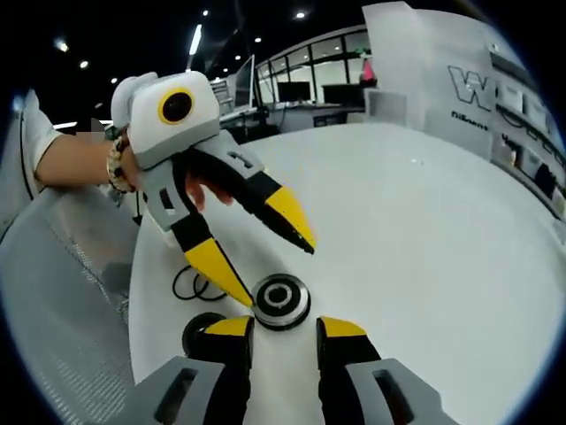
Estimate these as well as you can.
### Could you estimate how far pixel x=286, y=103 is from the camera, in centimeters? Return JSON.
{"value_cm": 228.7}

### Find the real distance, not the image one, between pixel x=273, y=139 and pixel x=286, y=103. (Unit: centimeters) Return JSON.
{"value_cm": 224.7}

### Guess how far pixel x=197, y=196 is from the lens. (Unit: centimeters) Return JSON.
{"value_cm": 19.3}

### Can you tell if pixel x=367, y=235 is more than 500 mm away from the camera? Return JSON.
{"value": false}

